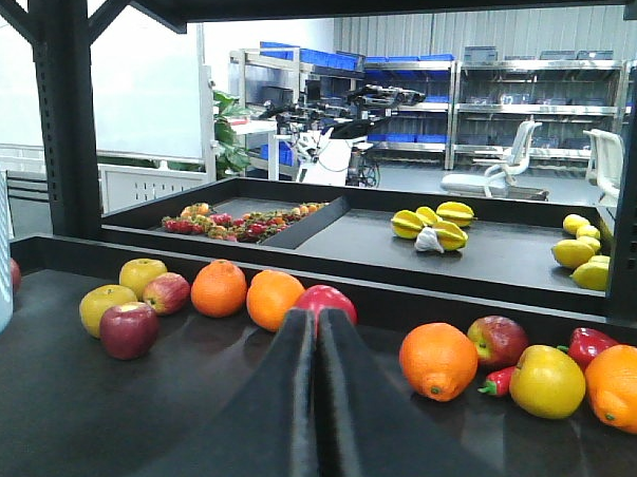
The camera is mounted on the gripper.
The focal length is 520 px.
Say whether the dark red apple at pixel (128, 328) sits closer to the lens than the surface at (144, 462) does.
No.

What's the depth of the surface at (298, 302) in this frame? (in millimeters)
About 776 millimeters.

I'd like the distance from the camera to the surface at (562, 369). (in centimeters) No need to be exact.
About 61 centimeters.

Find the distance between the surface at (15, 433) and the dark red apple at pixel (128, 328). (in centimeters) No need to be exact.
About 18 centimeters.

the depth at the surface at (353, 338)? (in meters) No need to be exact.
About 0.10 meters.

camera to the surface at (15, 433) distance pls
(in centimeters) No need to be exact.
About 59 centimeters.

